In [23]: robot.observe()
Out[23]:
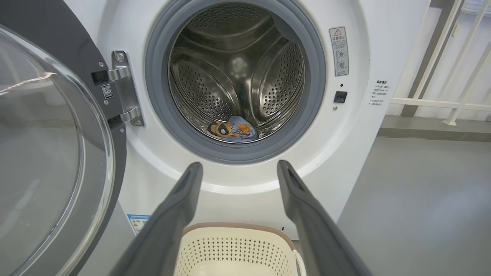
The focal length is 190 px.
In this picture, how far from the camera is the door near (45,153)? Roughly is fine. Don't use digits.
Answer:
Nineteen centimetres
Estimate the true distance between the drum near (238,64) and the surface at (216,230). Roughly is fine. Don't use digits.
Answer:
Forty-seven centimetres
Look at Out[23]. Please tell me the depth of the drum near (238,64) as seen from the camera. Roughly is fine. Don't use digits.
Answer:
Fifty-nine centimetres
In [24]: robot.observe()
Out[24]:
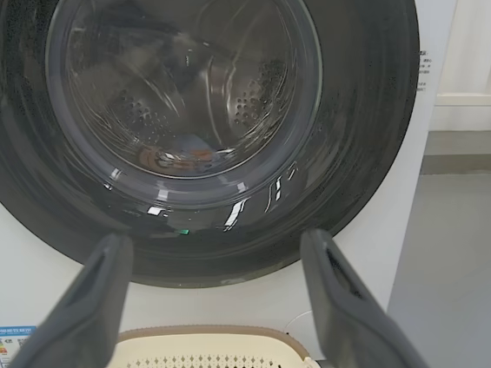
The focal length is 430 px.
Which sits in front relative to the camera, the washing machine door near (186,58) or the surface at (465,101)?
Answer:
The washing machine door near (186,58)
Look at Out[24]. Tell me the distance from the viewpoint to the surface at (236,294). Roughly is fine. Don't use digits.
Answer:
Fifty-six centimetres
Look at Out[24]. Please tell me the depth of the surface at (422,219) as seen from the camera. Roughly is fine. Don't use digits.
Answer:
One hundred six centimetres
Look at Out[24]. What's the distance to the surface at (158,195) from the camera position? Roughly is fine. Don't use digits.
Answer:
Forty-nine centimetres
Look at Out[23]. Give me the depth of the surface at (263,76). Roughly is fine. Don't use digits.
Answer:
Fifty-six centimetres
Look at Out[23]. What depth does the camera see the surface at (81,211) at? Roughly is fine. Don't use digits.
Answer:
Twenty-two centimetres
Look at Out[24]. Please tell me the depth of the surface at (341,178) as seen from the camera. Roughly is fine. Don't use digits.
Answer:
Forty-six centimetres
